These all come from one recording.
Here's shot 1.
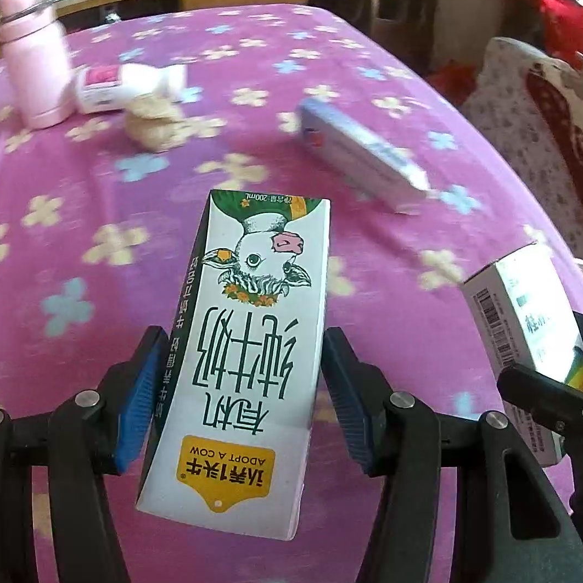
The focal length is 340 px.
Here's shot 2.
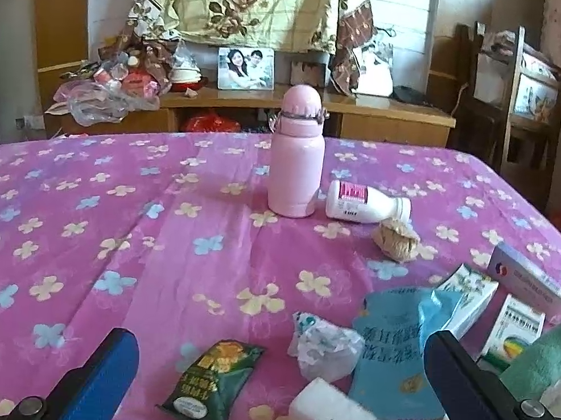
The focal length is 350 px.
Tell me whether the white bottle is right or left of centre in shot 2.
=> Right
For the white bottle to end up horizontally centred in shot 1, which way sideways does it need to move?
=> Right
